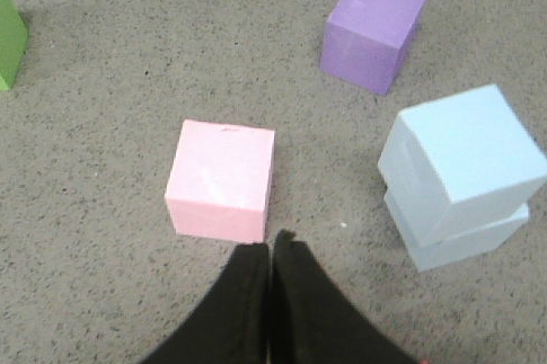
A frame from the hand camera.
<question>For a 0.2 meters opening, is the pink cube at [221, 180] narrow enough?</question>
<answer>Yes.</answer>
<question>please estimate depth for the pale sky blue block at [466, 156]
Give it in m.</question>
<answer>About 0.282 meters.</answer>
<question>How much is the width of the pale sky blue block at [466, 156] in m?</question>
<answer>About 0.081 meters.</answer>
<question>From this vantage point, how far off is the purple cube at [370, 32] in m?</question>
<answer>About 0.409 meters.</answer>
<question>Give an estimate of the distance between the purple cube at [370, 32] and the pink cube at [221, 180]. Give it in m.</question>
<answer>About 0.163 meters.</answer>
